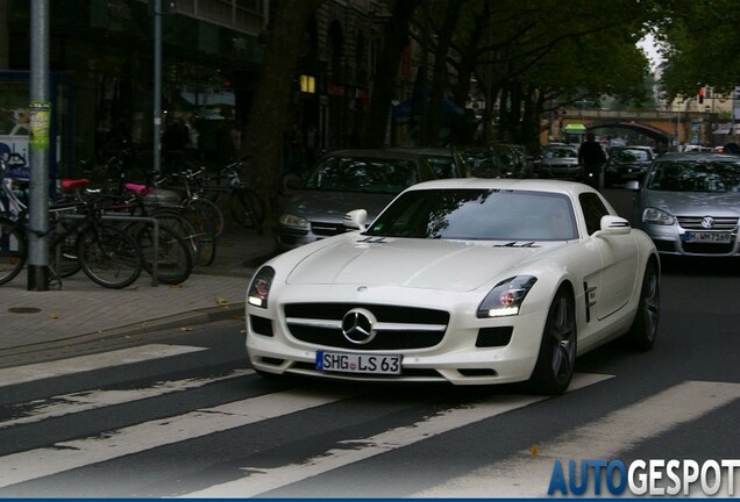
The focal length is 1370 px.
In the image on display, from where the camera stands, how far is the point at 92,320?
12.2m

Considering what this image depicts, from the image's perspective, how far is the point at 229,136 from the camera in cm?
3912

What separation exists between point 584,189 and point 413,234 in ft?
5.37

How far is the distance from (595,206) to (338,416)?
366 cm

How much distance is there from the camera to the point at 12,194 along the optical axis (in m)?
14.9

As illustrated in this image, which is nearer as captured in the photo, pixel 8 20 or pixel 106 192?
pixel 106 192

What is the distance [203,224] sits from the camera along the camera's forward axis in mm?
17234

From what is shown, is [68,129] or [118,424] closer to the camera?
[118,424]

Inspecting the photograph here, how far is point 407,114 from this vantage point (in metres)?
46.6

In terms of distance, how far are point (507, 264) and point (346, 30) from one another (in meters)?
44.1

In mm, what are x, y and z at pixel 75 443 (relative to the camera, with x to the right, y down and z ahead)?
(-1583, 1033, 7336)

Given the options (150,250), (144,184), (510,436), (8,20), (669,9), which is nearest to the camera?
(510,436)

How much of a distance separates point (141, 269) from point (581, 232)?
18.6 ft

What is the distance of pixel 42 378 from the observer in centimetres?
955

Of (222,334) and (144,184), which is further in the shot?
(144,184)

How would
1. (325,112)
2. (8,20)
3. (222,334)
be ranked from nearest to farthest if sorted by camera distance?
(222,334), (8,20), (325,112)

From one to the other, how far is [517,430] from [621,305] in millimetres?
2959

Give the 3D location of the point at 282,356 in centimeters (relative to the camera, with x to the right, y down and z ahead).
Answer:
(-55, 66, 861)

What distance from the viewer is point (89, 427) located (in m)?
7.80

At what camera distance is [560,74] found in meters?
75.9

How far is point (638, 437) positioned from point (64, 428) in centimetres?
322

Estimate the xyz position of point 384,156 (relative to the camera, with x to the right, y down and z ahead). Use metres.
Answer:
(0.20, -1.28, 18.52)

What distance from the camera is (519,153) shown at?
148 ft
